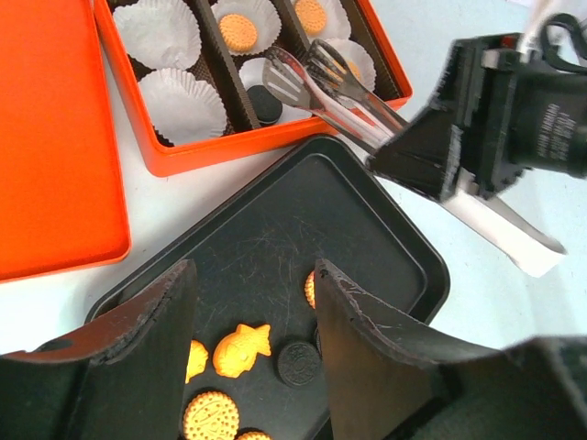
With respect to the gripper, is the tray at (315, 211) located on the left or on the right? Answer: Right!
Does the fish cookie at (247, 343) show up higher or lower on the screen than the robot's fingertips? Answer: The fish cookie at (247, 343) is lower in the image.
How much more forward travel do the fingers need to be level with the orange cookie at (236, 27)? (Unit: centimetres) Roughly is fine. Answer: About 38 centimetres along the axis.
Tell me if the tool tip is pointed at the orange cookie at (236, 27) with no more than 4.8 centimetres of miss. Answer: no
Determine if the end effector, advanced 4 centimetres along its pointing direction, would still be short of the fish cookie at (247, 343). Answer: yes
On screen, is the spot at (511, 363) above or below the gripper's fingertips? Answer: The spot at (511, 363) appears below the gripper's fingertips in the picture.
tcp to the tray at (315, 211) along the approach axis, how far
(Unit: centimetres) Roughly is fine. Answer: About 21 centimetres, forward only.
